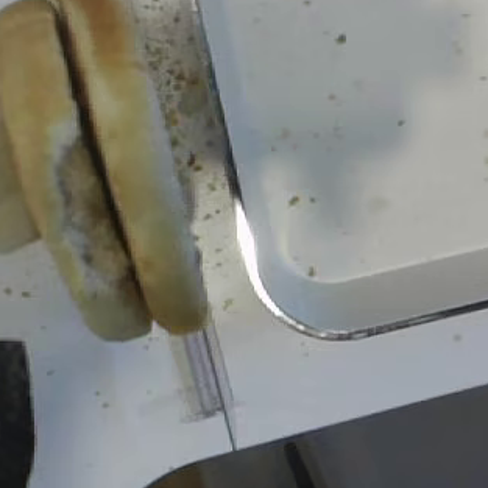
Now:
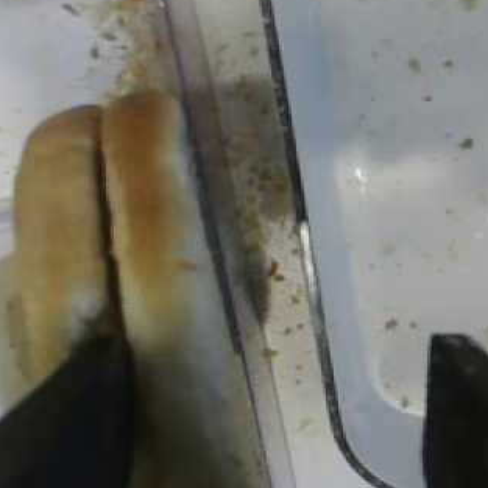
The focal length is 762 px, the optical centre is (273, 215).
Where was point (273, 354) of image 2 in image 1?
[197, 240]
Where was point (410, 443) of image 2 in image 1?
[319, 303]
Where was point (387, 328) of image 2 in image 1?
[291, 204]
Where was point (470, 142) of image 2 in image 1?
[343, 37]
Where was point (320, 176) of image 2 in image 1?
[226, 72]
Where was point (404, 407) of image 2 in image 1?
[311, 276]
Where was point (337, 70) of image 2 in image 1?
out of view
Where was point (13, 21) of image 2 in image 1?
out of view
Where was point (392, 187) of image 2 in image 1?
[285, 79]
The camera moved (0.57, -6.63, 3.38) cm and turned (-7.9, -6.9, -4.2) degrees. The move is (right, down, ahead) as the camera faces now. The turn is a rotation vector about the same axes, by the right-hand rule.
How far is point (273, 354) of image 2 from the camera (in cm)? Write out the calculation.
Same point in image 1: (197, 240)
Lens distortion: small
Corrected for the turn = (197, 240) rotated by (7.9, 6.9, 4.2) degrees = (291, 132)
Shift in y = 132 − 354 = -222 px
Pixels from centre = 132 − 215 = -83 px
Depth = (focal length × move down − pixels from centre × move ahead) / shift = (762 × (-6.63) − (-83) × 3.38) / (-222) = (-5052.06 − (-280.54)) / (-222) = -4771.52 / (-222) = 21.5 cm
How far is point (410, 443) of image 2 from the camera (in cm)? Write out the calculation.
Same point in image 1: (319, 303)
Lens distortion: small
Corrected for the turn = (319, 303) rotated by (7.9, 6.9, 4.2) degrees = (409, 205)
Shift in y = 205 − 443 = -238 px
Pixels from centre = 205 − 215 = -10 px
Depth = (focal length × move down − pixels from centre × move ahead) / shift = (762 × (-6.63) − (-10) × 3.38) / (-238) = (-5052.06 − (-33.8)) / (-238) = -5018.26 / (-238) = 21.1 cm
